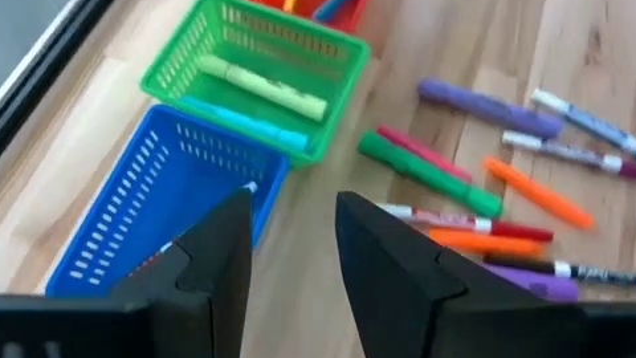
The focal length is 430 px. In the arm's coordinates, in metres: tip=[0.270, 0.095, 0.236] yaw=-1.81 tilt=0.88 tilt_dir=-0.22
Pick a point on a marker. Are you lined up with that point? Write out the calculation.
Marker: pixel (599, 127)
Spot straight below the gripper: (287, 329)
Error right in the image ≈ 0.274 m
Error up in the image ≈ 0.154 m
Image right, in the arm's axes = (cos(yaw), sin(yaw)) = (cos(-1.81), sin(-1.81)) = (-0.237, -0.972)
Image up, in the arm's axes = (-sin(yaw), cos(yaw)) = (0.972, -0.237)
Move = error right * image right + error up * image up = 0.274 * (-0.237, -0.972) + 0.154 * (0.972, -0.237) = (0.085, -0.303) m
New position = tip + move = (0.270, 0.095) + (0.085, -0.303) = (0.355, -0.208) m
Distance to move = sqrt(0.085^2 + (-0.303)^2) = 0.315 m
Lined up (within 0.02 m)? 0.315 >= 0.02, so no
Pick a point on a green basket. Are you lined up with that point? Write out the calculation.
Green basket: pixel (302, 55)
Spot straight below the gripper: (287, 329)
Error right in the image ≈ 0.020 m
Error up in the image ≈ 0.220 m
Image right, in the arm's axes = (cos(yaw), sin(yaw)) = (cos(-1.81), sin(-1.81)) = (-0.237, -0.972)
Image up, in the arm's axes = (-sin(yaw), cos(yaw)) = (0.972, -0.237)
Move = error right * image right + error up * image up = 0.020 * (-0.237, -0.972) + 0.220 * (0.972, -0.237) = (0.209, -0.072) m
New position = tip + move = (0.270, 0.095) + (0.209, -0.072) = (0.479, 0.023) m
Distance to move = sqrt(0.209^2 + (-0.072)^2) = 0.221 m
Lined up (within 0.02 m)? 0.221 >= 0.02, so no
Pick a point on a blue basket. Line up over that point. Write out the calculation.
Blue basket: pixel (190, 161)
Spot straight below the gripper: (287, 329)
Error right in the image ≈ -0.078 m
Error up in the image ≈ 0.131 m
Image right, in the arm's axes = (cos(yaw), sin(yaw)) = (cos(-1.81), sin(-1.81)) = (-0.237, -0.972)
Image up, in the arm's axes = (-sin(yaw), cos(yaw)) = (0.972, -0.237)
Move = error right * image right + error up * image up = -0.078 * (-0.237, -0.972) + 0.131 * (0.972, -0.237) = (0.146, 0.045) m
New position = tip + move = (0.270, 0.095) + (0.146, 0.045) = (0.416, 0.140) m
Distance to move = sqrt(0.146^2 + 0.045^2) = 0.153 m
Lined up already (within 0.02 m)? 0.153 >= 0.02, so no
